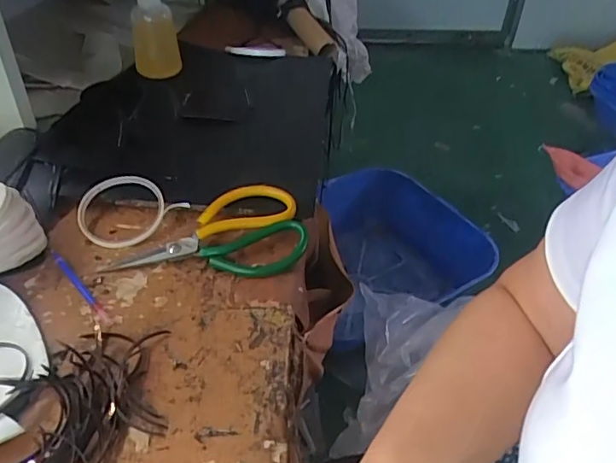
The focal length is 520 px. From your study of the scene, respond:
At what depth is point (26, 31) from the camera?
93.3 centimetres

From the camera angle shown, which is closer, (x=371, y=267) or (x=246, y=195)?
(x=246, y=195)

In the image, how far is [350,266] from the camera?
4.763ft

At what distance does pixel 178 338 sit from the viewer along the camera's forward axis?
43.0 centimetres

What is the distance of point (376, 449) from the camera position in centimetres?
27.9

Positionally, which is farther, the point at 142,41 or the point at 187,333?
the point at 142,41

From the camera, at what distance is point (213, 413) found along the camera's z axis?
14.99 inches

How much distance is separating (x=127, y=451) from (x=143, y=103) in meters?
0.446

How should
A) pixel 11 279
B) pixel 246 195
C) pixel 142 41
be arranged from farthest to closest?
1. pixel 142 41
2. pixel 246 195
3. pixel 11 279

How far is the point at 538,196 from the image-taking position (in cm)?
164.8

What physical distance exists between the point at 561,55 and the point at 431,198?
1.436 metres

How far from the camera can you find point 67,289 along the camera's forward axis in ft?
1.528

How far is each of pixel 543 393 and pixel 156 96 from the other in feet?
1.916

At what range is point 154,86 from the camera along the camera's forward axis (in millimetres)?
726

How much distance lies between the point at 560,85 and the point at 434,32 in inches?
23.58

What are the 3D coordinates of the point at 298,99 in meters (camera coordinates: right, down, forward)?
(-0.017, -0.229, 0.910)

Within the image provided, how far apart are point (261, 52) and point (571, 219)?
2.076 feet

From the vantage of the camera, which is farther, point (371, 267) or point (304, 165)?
point (371, 267)

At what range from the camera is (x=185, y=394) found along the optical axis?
0.394 meters

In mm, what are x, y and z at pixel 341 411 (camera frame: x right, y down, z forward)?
(74, 395, 1152)

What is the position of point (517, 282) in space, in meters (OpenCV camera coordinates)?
(0.153, 0.037, 0.383)

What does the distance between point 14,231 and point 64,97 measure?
12.52 inches

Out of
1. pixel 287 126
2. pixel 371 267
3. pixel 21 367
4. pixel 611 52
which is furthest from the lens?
pixel 611 52
